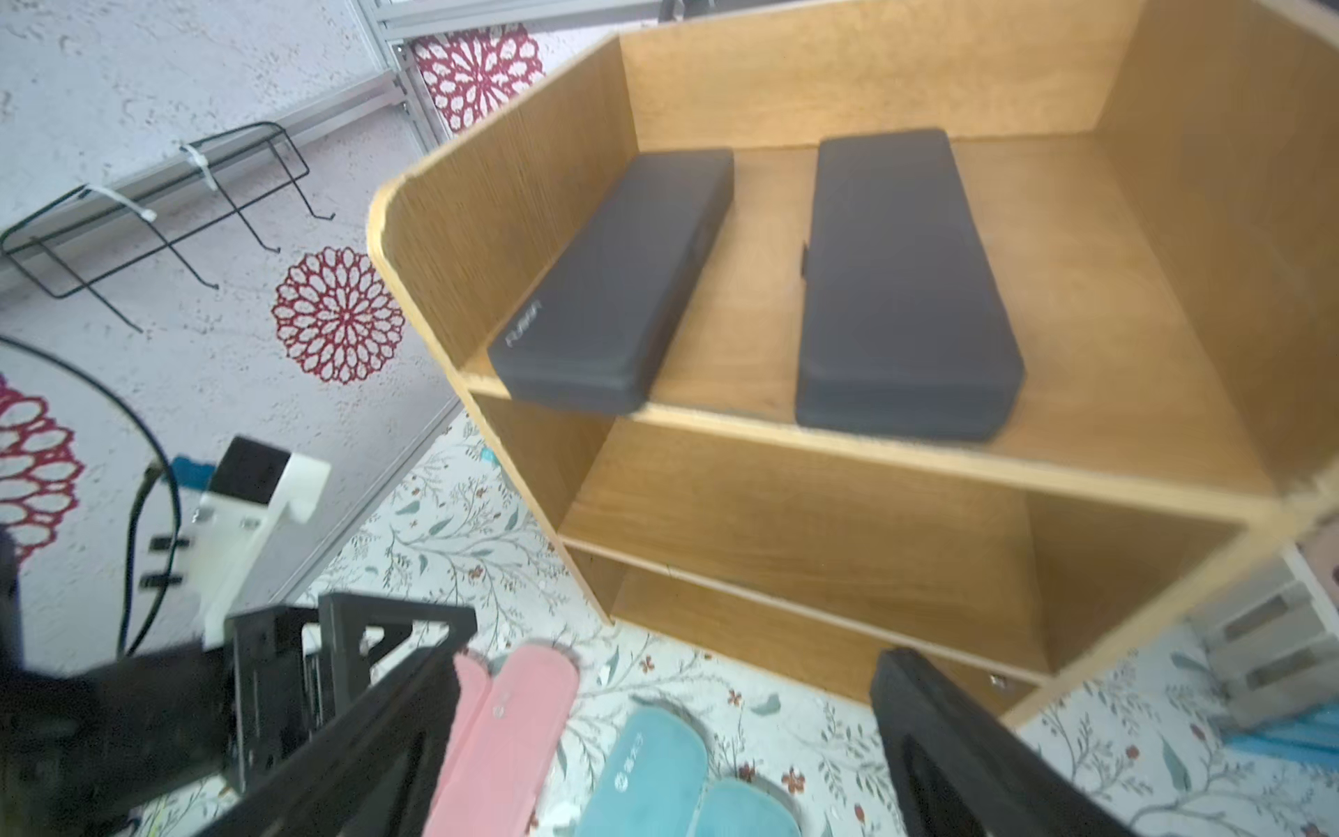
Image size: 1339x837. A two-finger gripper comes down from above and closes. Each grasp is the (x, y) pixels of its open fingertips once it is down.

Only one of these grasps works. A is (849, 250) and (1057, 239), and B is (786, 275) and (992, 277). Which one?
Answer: B

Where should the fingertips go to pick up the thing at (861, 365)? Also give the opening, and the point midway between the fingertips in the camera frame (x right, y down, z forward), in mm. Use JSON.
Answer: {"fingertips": [[787, 250], [983, 239]], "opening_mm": 90, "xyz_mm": [108, -78, 232]}

